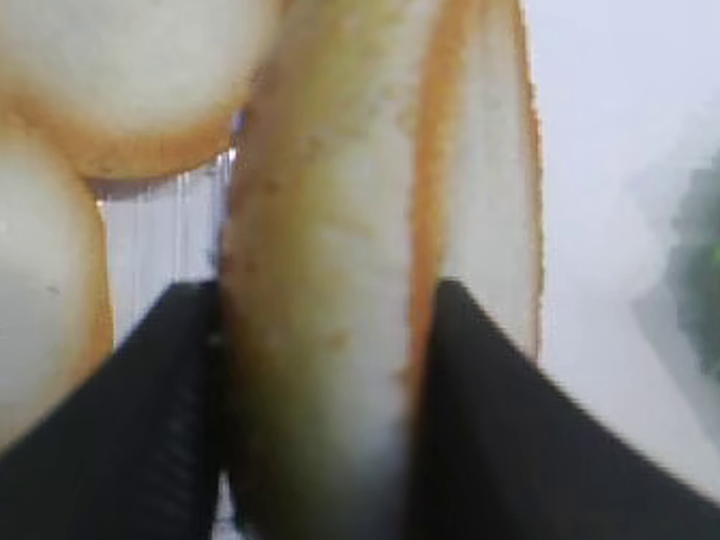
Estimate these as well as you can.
Input: What's the as-the-crow-flies distance from pixel column 603, row 155 to pixel column 523, row 403? Use cm.
Output: My estimate is 25.8 centimeters.
Input: What's the as-the-crow-flies distance from pixel column 708, row 76 to pixel column 391, row 365? Use cm.
Output: My estimate is 28.5 centimeters.
Input: What's the as-the-crow-flies distance from pixel column 226, row 358 to pixel column 416, row 7? Use cm.
Output: My estimate is 4.1 centimeters.
